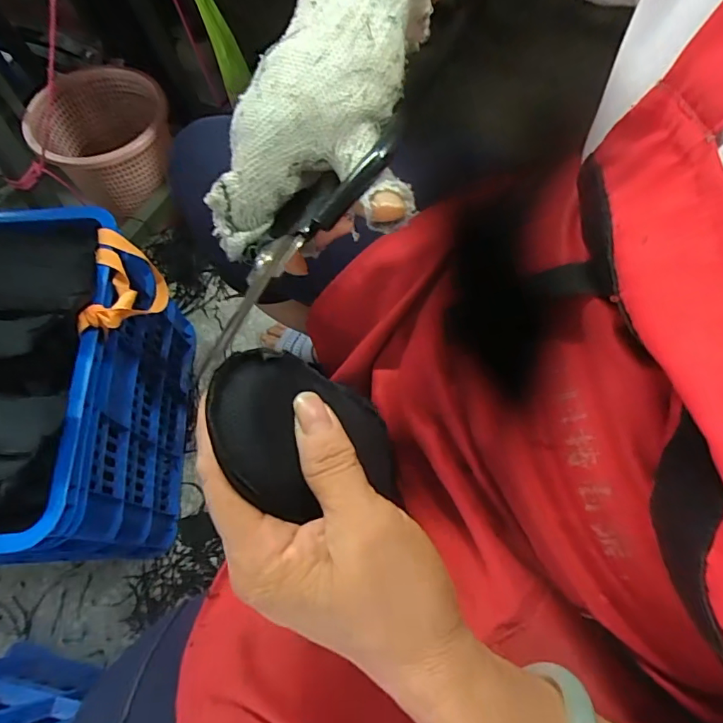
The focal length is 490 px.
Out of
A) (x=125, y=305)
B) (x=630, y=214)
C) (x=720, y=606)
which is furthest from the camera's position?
(x=125, y=305)

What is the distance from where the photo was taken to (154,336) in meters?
0.76

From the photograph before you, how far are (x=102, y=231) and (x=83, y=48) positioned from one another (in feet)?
2.60

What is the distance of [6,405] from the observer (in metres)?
0.49

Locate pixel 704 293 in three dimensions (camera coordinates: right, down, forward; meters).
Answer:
(0.118, -0.023, 0.168)

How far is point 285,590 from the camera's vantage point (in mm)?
170

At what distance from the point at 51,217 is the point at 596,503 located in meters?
0.68

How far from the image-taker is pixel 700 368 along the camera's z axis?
162 mm

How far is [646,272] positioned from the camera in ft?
0.61

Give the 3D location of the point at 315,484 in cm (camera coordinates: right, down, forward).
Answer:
(-1.7, 4.7, 18.7)

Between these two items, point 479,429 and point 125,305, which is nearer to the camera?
point 479,429

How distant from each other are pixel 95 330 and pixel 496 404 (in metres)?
0.47

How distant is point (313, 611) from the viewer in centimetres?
17.0

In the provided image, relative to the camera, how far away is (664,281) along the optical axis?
18.0cm

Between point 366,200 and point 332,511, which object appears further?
point 366,200

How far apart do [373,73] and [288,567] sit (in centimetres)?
21.6

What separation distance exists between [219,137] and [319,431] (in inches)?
14.48

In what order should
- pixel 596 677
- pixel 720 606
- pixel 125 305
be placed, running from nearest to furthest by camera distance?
pixel 720 606 → pixel 596 677 → pixel 125 305

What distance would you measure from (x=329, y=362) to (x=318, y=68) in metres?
0.36

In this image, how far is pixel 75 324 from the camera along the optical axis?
0.54 m

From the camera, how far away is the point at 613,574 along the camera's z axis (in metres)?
0.24

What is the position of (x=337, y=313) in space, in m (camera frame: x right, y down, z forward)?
(-0.024, -0.048, 0.492)

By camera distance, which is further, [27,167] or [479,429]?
[27,167]
